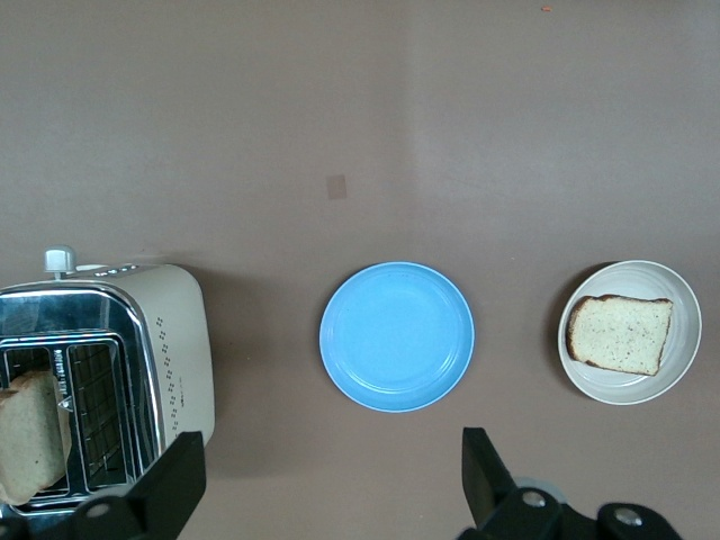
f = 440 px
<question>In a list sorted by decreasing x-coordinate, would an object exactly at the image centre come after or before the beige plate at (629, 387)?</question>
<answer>after</answer>
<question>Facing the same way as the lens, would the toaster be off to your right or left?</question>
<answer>left</answer>
